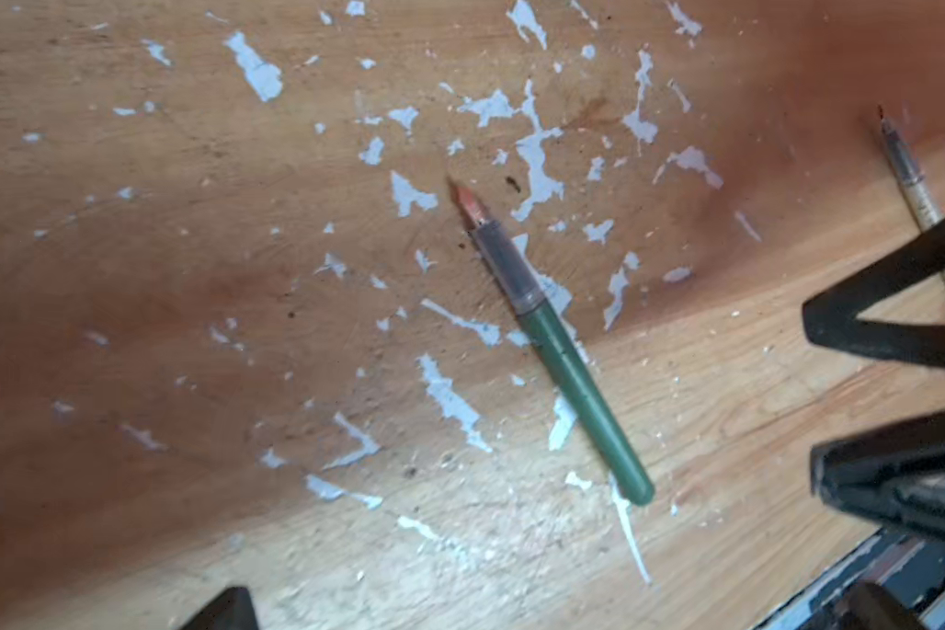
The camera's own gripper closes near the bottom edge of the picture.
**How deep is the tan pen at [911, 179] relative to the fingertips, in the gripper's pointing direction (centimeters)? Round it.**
25 cm

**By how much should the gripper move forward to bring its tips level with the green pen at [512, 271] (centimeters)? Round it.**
13 cm

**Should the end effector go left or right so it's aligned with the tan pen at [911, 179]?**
right

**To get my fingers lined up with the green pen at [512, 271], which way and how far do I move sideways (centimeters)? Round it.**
left: 1 cm

